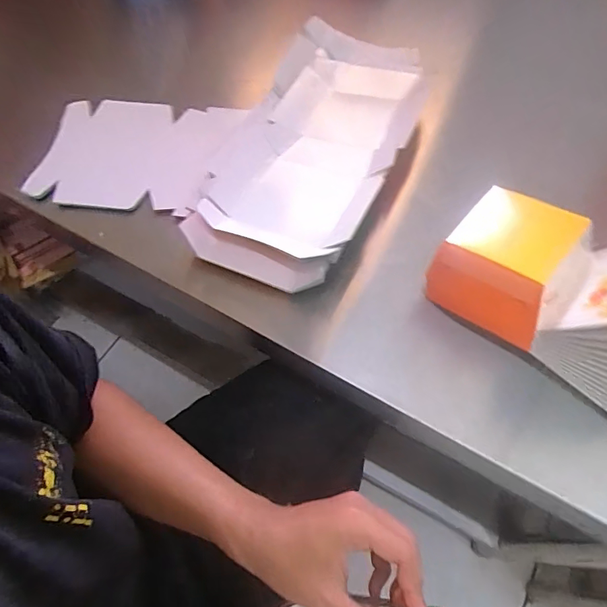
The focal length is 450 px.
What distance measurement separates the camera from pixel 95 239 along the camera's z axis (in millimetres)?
503

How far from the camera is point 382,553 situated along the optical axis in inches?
12.66

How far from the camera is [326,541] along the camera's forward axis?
329 millimetres

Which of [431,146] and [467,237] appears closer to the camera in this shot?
[467,237]

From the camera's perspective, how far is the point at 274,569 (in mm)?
331

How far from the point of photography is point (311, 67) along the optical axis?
594 millimetres

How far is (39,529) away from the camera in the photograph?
0.25 meters

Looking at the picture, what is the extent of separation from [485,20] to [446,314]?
2.568 feet

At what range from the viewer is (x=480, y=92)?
1045 mm

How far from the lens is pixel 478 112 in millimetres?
1075

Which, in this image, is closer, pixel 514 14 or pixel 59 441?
pixel 59 441

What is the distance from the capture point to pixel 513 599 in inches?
38.93

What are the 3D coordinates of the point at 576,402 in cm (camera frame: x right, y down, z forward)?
(25.4, 9.2, 42.3)

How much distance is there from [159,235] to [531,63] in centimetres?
92.2

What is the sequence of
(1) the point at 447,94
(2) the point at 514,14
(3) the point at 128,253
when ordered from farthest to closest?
(1) the point at 447,94
(2) the point at 514,14
(3) the point at 128,253

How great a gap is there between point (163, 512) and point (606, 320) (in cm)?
38.8

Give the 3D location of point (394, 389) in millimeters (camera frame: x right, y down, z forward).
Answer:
(104, 99, 523)

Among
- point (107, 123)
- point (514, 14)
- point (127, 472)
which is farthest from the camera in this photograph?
point (514, 14)

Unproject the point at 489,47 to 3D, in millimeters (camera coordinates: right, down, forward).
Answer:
(395, -544, 966)

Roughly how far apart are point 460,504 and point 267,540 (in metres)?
0.69

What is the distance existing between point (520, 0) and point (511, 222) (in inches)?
28.55

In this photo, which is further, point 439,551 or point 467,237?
point 439,551

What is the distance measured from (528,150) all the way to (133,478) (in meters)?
1.12
